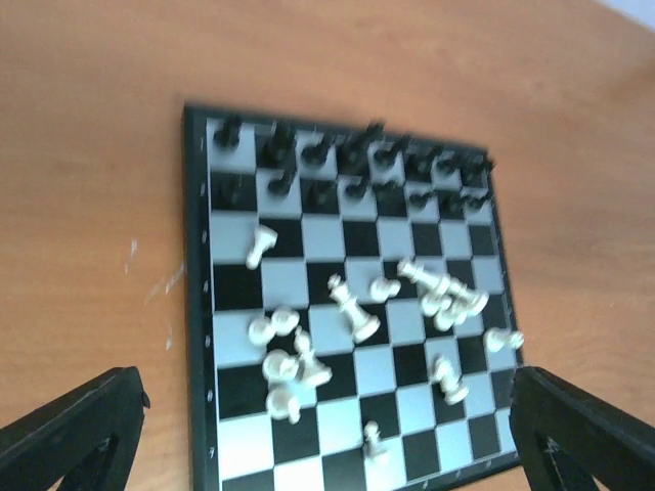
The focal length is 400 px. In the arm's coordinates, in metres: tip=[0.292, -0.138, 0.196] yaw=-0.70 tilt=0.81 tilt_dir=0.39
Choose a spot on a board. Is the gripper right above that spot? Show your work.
Board: at (444, 447)
Spot straight below the gripper: (206, 368)
Offset right in the picture ≈ 0.178 m
Offset up in the picture ≈ -0.059 m
Picture right, in the arm's axes = (cos(yaw), sin(yaw)) = (cos(-0.70), sin(-0.70)) = (0.765, -0.644)
Picture up, in the arm's axes = (-sin(yaw), cos(yaw)) = (0.644, 0.765)
Move = offset right × picture right + offset up × picture up = 0.178 × (0.765, -0.644) + (-0.059) × (0.644, 0.765) = (0.098, -0.160) m
Target = tip + move = (0.292, -0.138) + (0.098, -0.160) = (0.390, -0.298) m
Length of the move = √(0.098² + (-0.160)²) = 0.188 m
Lined up (within 0.02 m)? 0.188 ≥ 0.02, so no
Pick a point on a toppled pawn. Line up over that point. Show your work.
Toppled pawn: at (264, 235)
Spot straight below the gripper: (206, 368)
Offset right in the picture ≈ 0.031 m
Offset up in the picture ≈ 0.085 m
Picture right, in the arm's axes = (cos(yaw), sin(yaw)) = (cos(-0.70), sin(-0.70)) = (0.765, -0.644)
Picture up, in the arm's axes = (-sin(yaw), cos(yaw)) = (0.644, 0.765)
Move = offset right × picture right + offset up × picture up = 0.031 × (0.765, -0.644) + 0.085 × (0.644, 0.765) = (0.078, 0.045) m
Target = tip + move = (0.292, -0.138) + (0.078, 0.045) = (0.370, -0.093) m
Length of the move = √(0.078² + 0.045²) = 0.090 m
Lined up already (within 0.02 m)? 0.090 ≥ 0.02, so no
